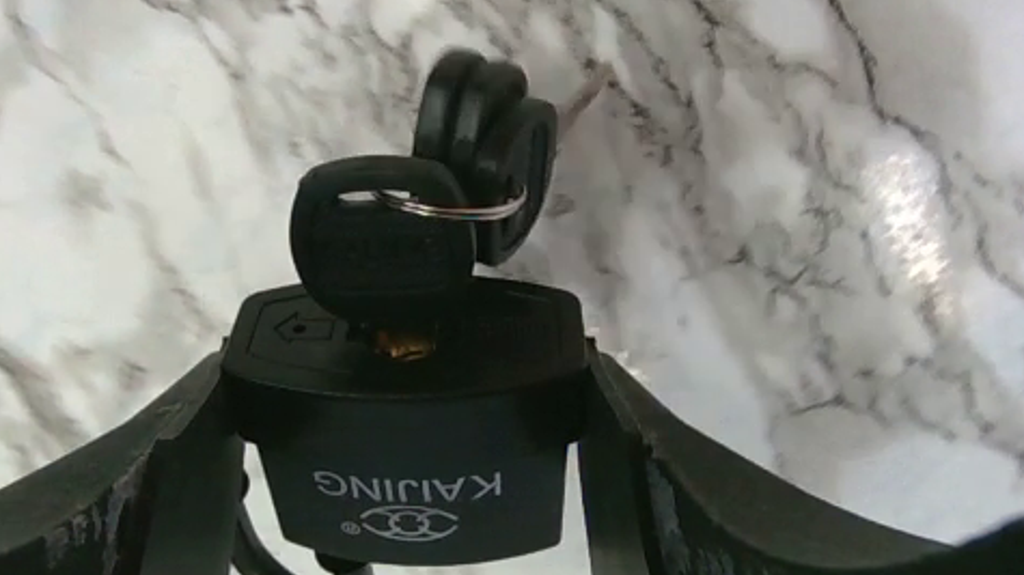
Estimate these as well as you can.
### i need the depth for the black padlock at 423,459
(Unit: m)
0.130

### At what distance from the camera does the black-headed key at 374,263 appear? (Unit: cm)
12.4

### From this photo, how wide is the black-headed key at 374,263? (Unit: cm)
2.7

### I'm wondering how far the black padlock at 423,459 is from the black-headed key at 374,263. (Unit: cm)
3.1

